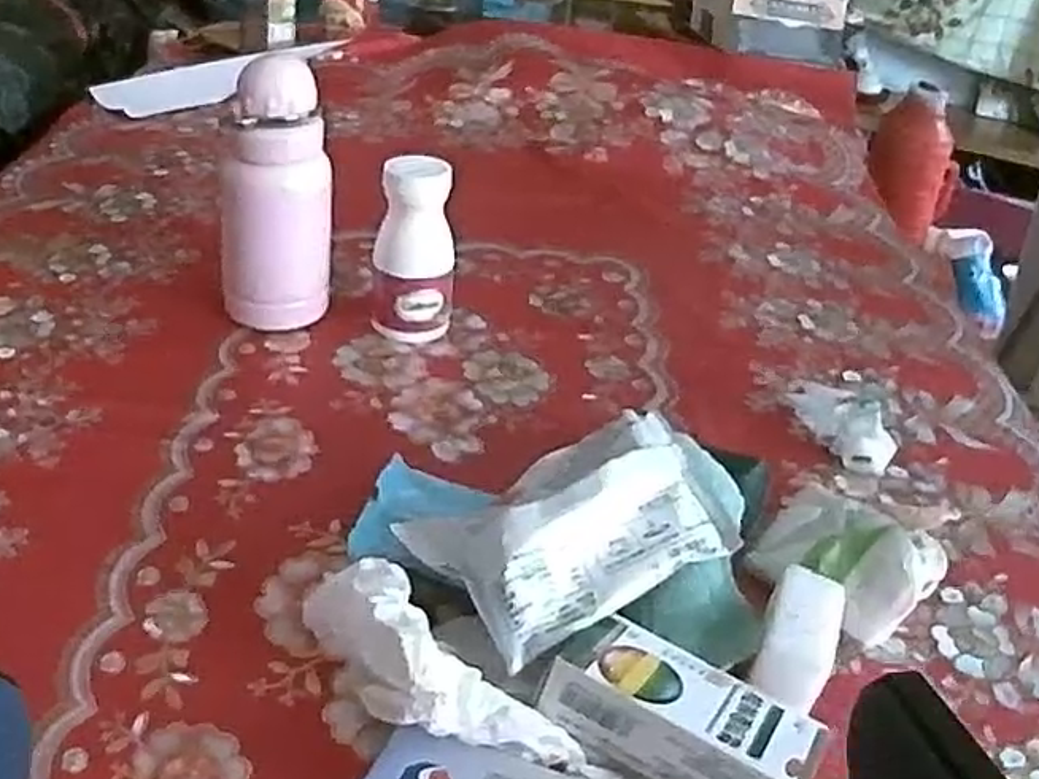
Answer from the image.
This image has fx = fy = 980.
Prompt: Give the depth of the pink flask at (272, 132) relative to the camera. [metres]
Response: about 0.528 metres

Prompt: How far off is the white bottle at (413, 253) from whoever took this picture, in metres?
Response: about 0.565 metres

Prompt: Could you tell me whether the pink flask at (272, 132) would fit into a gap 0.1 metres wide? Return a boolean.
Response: true

